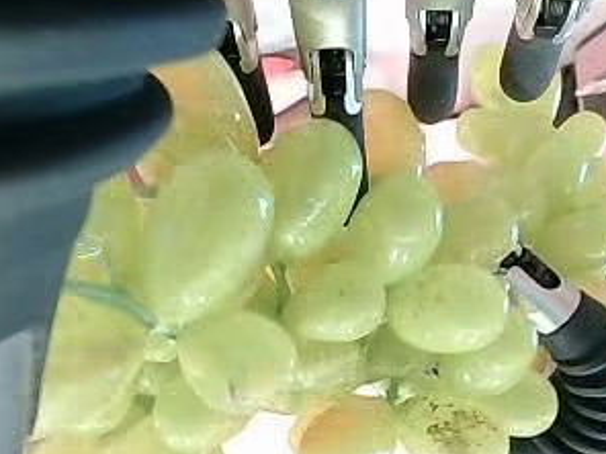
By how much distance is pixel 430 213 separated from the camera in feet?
0.473

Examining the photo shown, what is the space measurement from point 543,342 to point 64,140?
17.9cm

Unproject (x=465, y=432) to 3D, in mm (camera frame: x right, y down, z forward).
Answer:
(41, 52, 157)

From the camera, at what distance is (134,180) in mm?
139

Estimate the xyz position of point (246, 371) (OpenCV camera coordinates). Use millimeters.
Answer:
(-11, 29, 129)

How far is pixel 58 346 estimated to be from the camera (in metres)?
0.131

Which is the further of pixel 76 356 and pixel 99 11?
pixel 76 356

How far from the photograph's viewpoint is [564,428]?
0.212 metres

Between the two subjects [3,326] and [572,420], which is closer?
[3,326]

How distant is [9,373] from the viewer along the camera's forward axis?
6.2 centimetres

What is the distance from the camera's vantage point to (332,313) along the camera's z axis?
0.137m

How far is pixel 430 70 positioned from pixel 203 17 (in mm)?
93

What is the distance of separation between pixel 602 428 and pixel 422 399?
90 millimetres

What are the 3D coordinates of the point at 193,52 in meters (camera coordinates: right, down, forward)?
(-0.011, -0.017, 0.067)

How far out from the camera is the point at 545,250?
8.47 inches

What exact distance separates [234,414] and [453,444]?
5.9 cm

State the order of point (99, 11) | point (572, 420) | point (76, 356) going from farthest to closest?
point (572, 420)
point (76, 356)
point (99, 11)

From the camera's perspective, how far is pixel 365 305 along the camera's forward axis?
0.454 ft

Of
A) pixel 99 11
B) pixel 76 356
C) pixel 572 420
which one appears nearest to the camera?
pixel 99 11

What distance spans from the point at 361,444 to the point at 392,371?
1.9cm

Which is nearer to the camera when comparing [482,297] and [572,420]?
[482,297]

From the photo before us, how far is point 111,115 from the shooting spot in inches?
2.41
